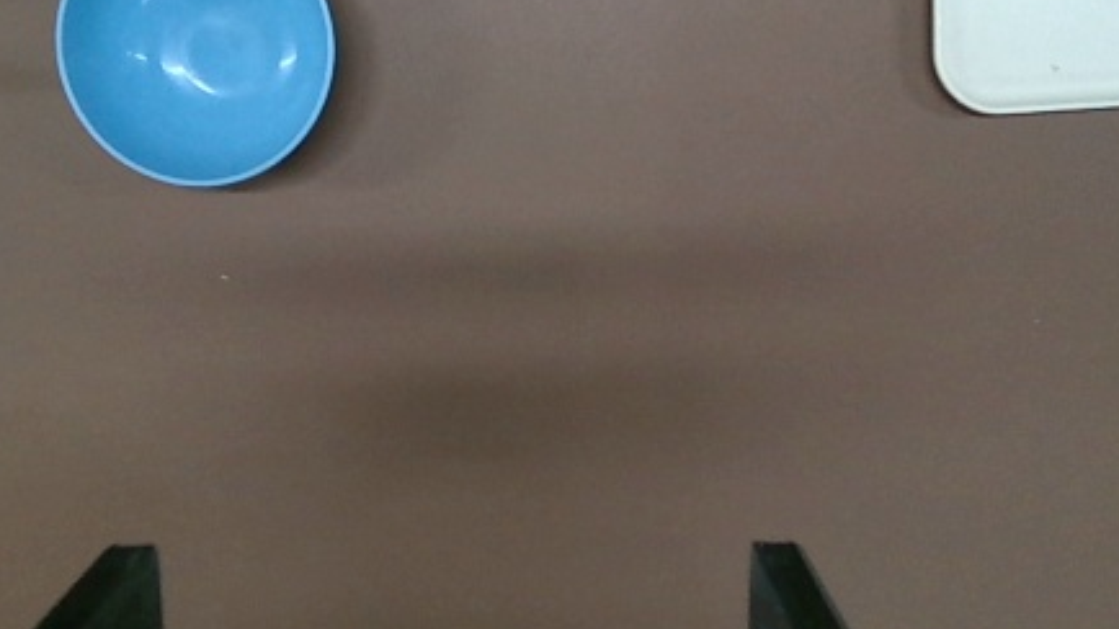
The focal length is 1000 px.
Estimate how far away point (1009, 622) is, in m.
0.557
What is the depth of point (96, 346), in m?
0.548
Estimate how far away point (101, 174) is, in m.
0.536
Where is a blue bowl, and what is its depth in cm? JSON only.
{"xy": [194, 34], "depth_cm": 51.3}
